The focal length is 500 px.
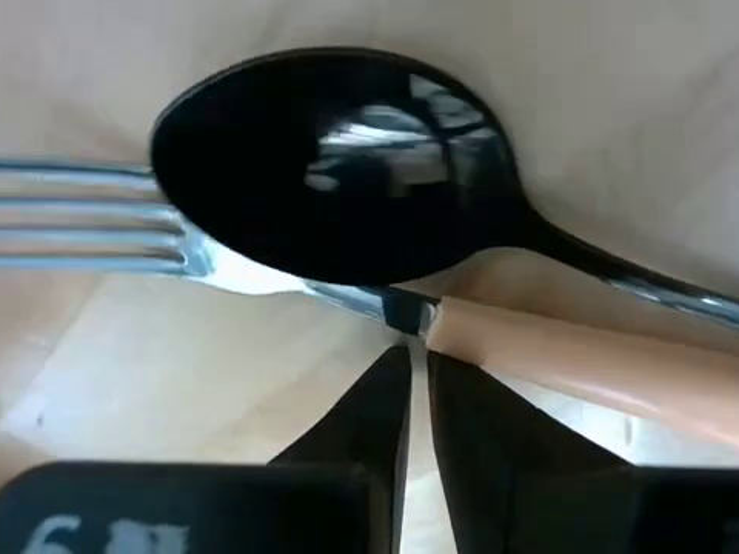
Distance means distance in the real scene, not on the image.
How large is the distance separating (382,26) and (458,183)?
0.03m

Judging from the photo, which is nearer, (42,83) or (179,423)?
(42,83)

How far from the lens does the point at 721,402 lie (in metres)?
0.09

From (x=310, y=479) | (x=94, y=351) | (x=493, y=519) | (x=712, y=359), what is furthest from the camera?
(x=94, y=351)

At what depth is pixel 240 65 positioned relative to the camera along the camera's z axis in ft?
0.25

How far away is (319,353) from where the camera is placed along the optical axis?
0.344 feet

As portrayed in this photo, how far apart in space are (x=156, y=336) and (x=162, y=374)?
0.040 ft

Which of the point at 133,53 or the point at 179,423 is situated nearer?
the point at 133,53

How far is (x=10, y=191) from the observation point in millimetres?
93

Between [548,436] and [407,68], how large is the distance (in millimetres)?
55

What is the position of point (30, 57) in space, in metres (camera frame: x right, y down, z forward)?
(-0.054, -0.035, 0.079)

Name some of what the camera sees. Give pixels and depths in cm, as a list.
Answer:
- fork [42,233]: 9.8 cm
- tan handle [611,362]: 9.0 cm
- dark spoon [334,170]: 8.3 cm

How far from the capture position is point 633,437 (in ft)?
0.34

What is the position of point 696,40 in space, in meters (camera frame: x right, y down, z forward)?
(0.043, -0.031, 0.065)

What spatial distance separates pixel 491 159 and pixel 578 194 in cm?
1.5

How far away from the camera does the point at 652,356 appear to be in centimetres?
9.0

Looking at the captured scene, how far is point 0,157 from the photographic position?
89 mm

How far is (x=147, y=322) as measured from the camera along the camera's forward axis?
0.11 metres
